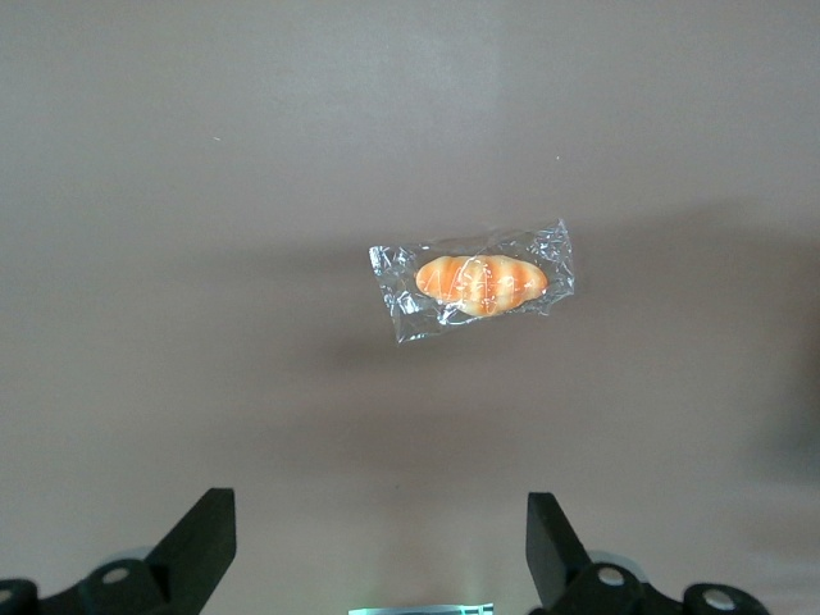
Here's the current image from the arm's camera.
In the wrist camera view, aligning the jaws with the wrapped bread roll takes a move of 8.2 centimetres right and 2.9 centimetres up.
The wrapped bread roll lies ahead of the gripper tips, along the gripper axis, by 33.8 centimetres.
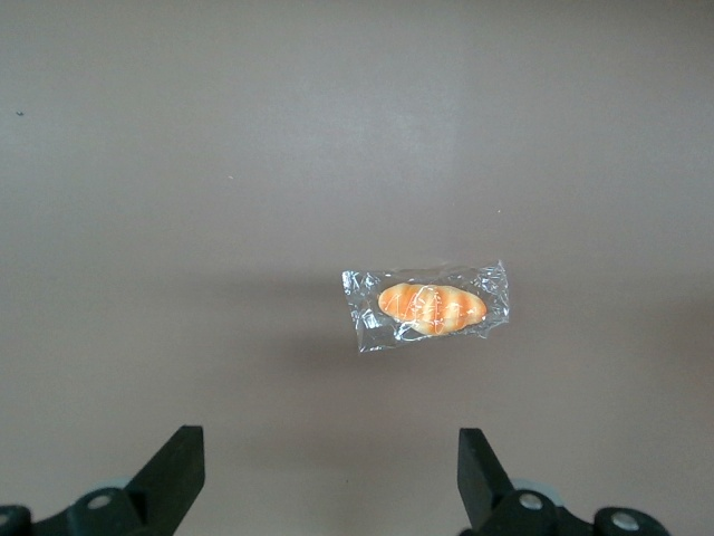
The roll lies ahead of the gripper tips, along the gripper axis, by 35.3 centimetres.
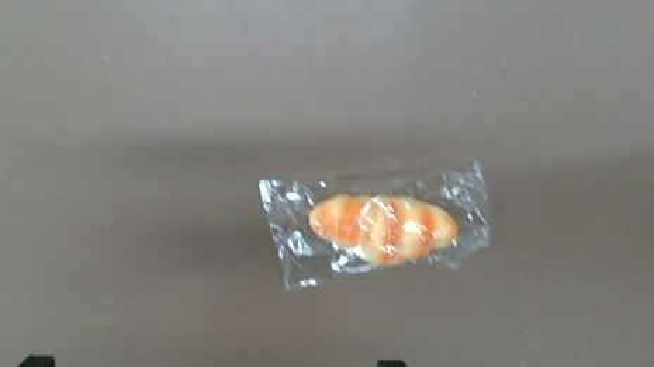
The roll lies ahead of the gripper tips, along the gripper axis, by 31.3 centimetres.
